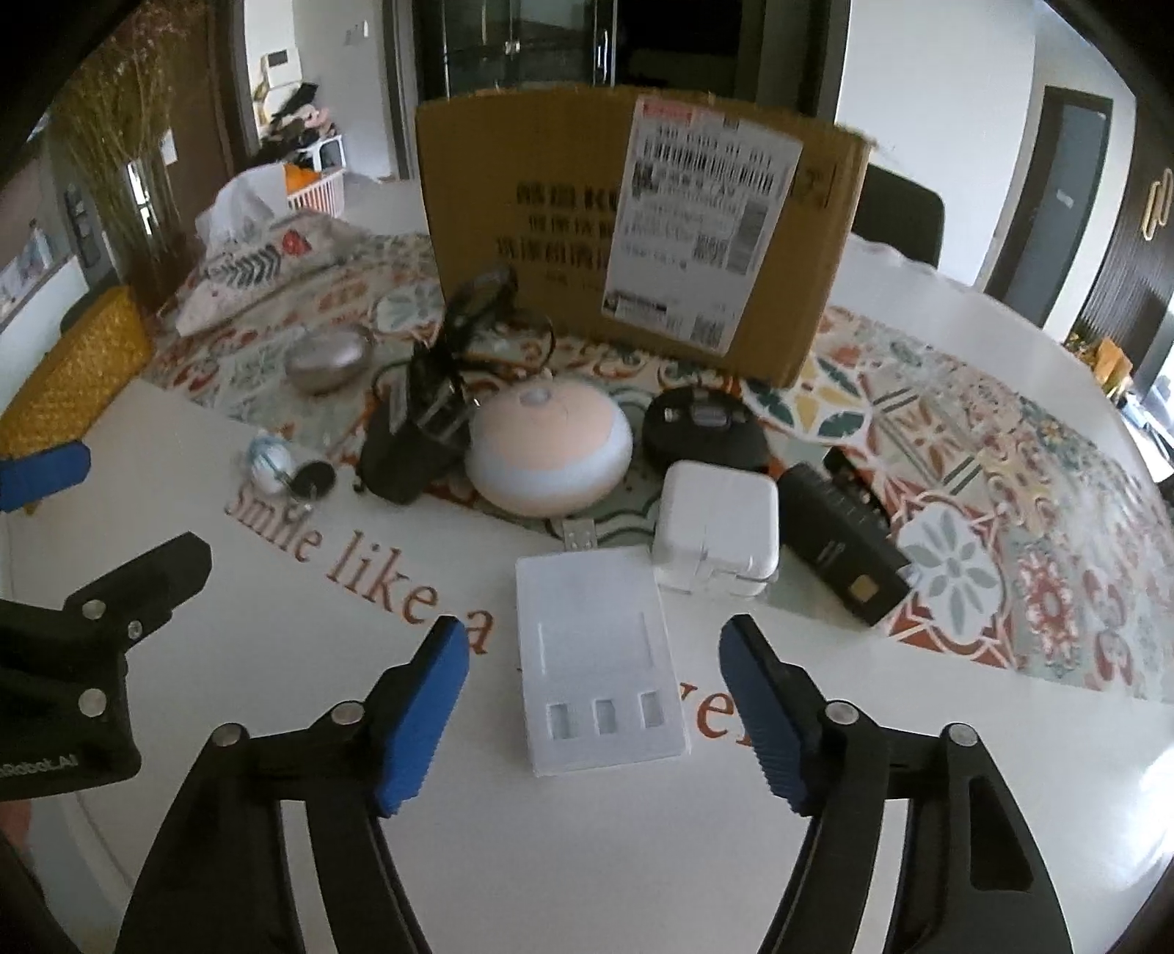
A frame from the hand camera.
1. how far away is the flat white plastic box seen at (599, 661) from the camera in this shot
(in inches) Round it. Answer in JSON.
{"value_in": 5}
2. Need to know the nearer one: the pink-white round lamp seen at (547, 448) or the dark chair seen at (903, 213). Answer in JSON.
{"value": "pink-white round lamp"}
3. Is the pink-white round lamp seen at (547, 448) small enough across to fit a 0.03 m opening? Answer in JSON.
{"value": false}
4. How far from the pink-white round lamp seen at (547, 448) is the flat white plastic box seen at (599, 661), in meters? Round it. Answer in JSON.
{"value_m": 0.08}
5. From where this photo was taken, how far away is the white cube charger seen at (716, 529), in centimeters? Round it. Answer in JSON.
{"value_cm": 15}
